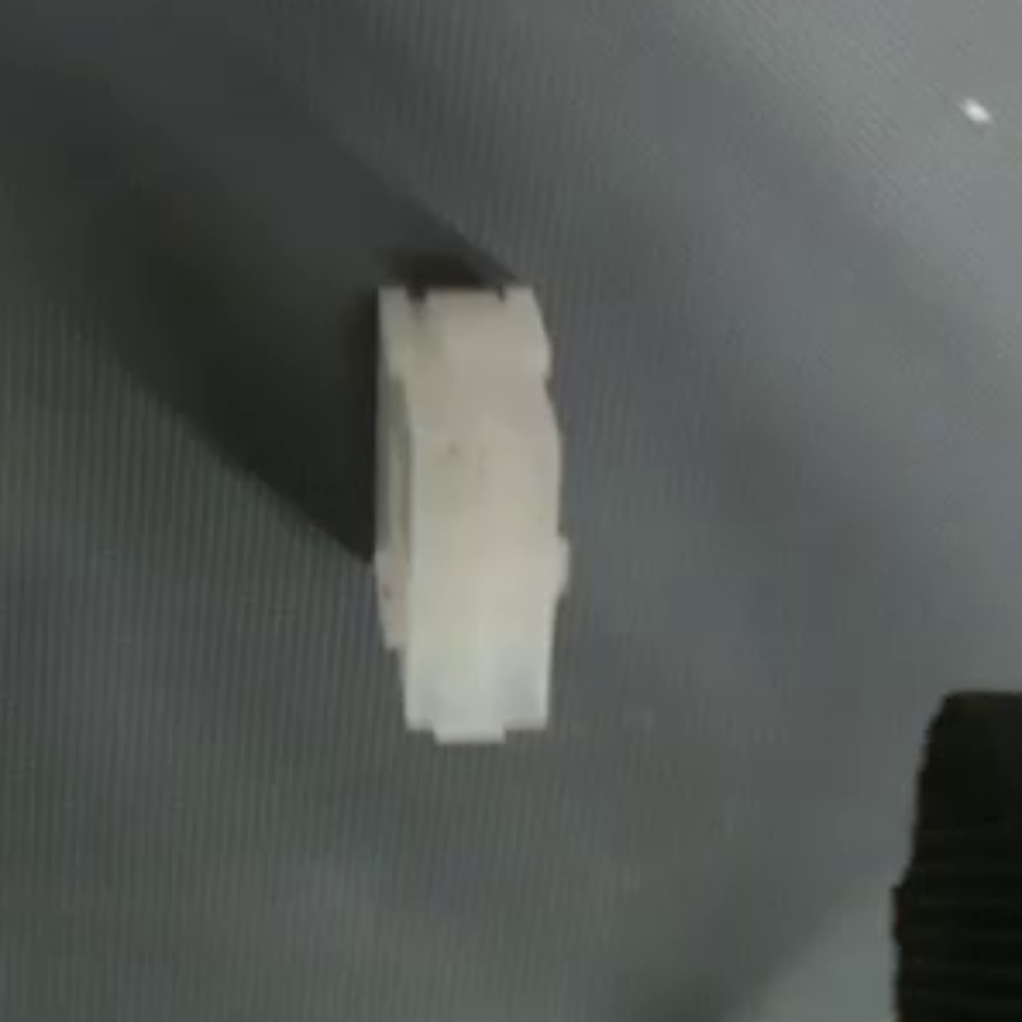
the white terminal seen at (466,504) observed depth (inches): 5.4
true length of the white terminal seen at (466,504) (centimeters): 3.3
